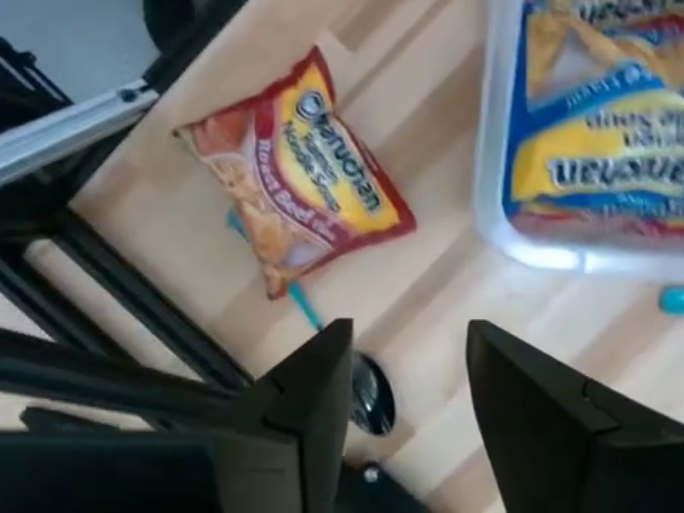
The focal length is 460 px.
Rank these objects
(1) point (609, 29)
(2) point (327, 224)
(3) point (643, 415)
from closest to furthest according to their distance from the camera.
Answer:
(3) point (643, 415) → (1) point (609, 29) → (2) point (327, 224)

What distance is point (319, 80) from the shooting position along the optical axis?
0.312 meters

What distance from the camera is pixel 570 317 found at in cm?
35.0

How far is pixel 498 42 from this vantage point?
331 mm

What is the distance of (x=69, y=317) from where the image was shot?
35.7 cm

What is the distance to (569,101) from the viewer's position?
21.5 centimetres

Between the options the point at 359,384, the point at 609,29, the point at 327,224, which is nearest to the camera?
the point at 609,29

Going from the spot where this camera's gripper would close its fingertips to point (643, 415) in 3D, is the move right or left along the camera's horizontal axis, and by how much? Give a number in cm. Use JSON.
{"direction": "right", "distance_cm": 2.5}

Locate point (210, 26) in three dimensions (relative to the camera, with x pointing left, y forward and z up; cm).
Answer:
(9.6, 34.4, 16.8)

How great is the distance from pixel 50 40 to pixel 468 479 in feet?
1.545

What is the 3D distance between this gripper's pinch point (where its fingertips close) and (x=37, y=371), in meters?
0.193

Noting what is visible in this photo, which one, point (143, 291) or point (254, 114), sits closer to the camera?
point (254, 114)

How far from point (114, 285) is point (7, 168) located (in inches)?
4.37

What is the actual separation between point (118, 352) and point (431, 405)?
24.7 centimetres

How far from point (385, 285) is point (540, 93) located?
0.179m

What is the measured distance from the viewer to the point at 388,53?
0.338m

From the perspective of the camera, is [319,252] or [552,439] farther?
[319,252]

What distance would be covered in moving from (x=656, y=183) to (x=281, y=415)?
0.731 ft

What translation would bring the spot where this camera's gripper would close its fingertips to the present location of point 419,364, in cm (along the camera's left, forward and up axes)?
(-4.5, 25.3, -6.6)

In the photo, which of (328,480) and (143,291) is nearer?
(328,480)

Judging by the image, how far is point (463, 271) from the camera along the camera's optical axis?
0.352 m

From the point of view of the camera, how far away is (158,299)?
0.364 metres

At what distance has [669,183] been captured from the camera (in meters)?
0.210

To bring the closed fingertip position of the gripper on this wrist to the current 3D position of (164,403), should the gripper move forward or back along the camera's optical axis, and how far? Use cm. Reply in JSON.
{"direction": "forward", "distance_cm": 14.0}

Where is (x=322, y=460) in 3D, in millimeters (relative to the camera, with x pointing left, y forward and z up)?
(3, 73, -32)

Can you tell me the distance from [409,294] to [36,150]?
0.865ft

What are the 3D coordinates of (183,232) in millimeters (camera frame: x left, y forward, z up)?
(121, 362, 18)
